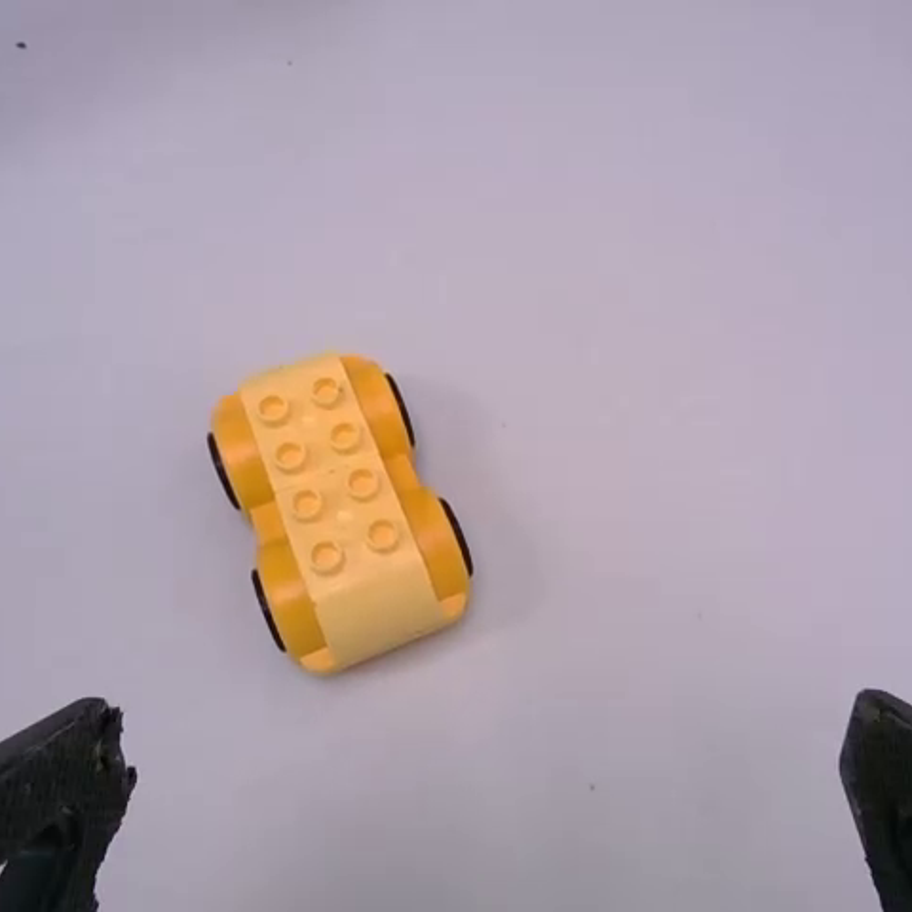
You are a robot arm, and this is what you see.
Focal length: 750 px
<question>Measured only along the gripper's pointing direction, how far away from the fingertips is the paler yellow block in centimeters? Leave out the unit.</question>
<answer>9.6</answer>
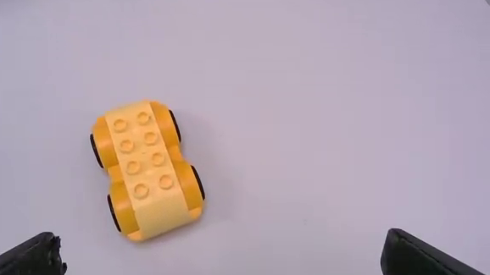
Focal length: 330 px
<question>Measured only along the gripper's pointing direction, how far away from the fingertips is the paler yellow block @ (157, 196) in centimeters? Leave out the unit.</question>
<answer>9.3</answer>
